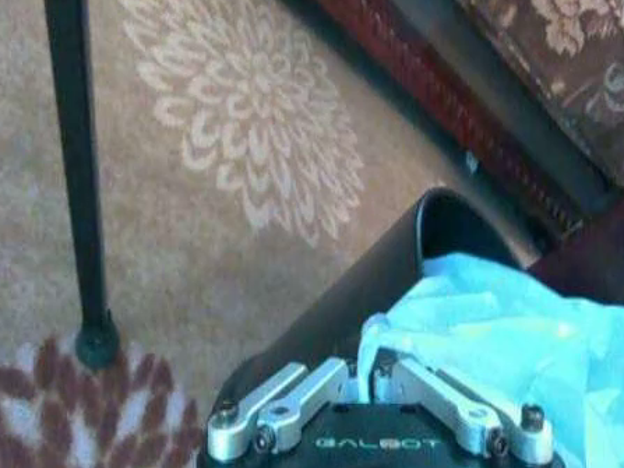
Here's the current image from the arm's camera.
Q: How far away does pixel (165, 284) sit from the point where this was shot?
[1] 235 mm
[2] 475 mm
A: 2
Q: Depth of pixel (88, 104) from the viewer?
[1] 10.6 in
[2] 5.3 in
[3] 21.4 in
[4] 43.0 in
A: 1
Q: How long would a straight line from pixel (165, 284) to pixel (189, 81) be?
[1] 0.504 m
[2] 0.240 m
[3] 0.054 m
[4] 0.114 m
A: 2
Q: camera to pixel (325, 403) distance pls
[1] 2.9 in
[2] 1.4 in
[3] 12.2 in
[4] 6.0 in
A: 4
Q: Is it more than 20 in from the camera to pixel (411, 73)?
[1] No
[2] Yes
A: 2
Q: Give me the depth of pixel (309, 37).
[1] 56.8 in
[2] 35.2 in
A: 2
